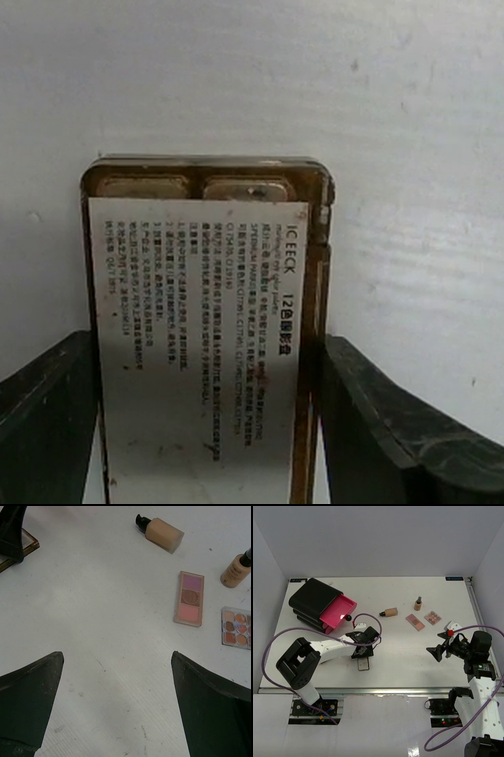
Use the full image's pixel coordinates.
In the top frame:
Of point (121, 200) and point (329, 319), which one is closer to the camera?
point (121, 200)

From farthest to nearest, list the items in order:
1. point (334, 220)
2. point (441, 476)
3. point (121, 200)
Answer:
point (334, 220), point (121, 200), point (441, 476)

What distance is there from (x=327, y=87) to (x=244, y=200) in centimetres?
3.2

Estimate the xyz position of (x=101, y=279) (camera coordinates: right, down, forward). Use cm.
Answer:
(-3.1, 0.6, 12.7)

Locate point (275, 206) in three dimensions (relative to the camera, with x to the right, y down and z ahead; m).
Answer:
(0.005, -0.009, 0.122)

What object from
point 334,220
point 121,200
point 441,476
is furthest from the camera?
point 334,220

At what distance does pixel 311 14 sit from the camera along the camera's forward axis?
0.13 metres

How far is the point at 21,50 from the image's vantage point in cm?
12.8

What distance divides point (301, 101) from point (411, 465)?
0.274 feet

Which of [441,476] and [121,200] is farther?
[121,200]

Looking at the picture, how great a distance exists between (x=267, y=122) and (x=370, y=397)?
2.48 inches

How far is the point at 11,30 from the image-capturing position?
0.13 metres

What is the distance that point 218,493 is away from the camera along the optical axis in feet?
0.47

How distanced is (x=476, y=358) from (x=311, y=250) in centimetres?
5.8

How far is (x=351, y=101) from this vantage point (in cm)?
13.3

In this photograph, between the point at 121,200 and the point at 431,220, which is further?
the point at 431,220

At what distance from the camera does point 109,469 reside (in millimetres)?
142

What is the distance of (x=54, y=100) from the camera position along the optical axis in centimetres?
13.1

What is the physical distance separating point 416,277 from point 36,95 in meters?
0.09

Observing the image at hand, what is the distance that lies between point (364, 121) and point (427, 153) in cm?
1.6

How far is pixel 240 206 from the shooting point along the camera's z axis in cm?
12.2

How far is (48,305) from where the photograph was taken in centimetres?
14.6

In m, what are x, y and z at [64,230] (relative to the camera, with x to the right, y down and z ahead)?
(-0.043, -0.005, 0.140)
